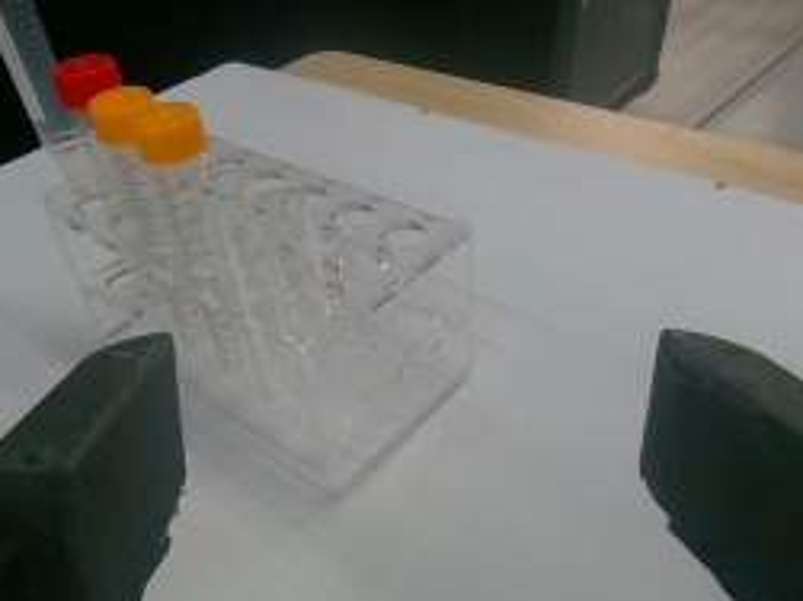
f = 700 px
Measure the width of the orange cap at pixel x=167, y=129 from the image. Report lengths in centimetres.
2.1 cm
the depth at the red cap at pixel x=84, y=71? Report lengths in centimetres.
22.3 cm
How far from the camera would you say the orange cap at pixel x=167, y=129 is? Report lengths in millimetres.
199 mm
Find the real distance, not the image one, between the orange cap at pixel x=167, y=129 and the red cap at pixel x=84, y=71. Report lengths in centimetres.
5.0 cm
